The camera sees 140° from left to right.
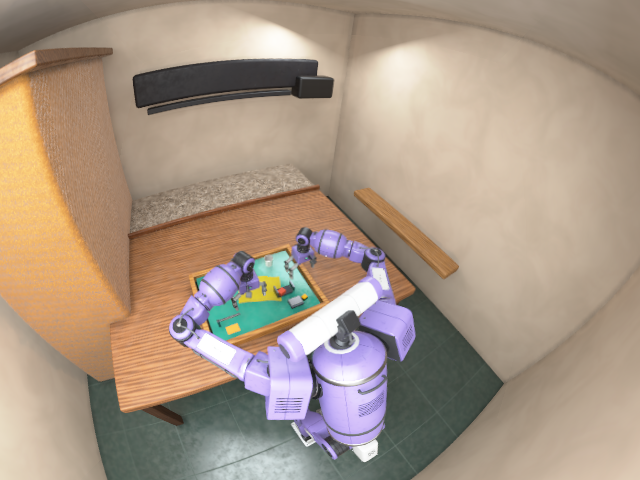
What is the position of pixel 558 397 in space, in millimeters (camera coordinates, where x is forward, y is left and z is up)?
(738, -1180, -779)

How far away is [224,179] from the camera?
7.923 ft

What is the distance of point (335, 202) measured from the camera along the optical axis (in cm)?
358.0

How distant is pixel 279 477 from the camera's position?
3.976 feet

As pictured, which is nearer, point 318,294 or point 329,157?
point 318,294

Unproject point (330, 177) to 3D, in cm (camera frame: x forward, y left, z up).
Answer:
(350.3, -14.3, 85.2)

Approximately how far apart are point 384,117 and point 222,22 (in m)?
1.782

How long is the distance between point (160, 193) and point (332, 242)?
1.925 metres

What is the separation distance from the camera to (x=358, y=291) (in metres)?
0.703

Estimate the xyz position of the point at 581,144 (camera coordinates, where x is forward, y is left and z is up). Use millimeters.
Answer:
(922, -1551, 566)

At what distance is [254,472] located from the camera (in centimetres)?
121.4

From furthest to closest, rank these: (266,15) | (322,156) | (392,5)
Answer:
(322,156), (266,15), (392,5)

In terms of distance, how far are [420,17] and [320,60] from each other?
1.159m

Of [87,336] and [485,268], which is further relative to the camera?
[485,268]

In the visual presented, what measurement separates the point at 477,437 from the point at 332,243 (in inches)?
63.98

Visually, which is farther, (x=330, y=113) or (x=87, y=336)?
(x=330, y=113)

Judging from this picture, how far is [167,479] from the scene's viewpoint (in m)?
1.023

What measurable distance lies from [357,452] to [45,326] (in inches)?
70.73

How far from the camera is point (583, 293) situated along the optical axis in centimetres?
108.9

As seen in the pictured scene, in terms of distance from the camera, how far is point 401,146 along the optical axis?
7.457 ft

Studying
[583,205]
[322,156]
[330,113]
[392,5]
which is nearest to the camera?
[583,205]

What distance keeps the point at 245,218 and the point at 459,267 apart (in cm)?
185.5

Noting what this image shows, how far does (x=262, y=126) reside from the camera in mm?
2533
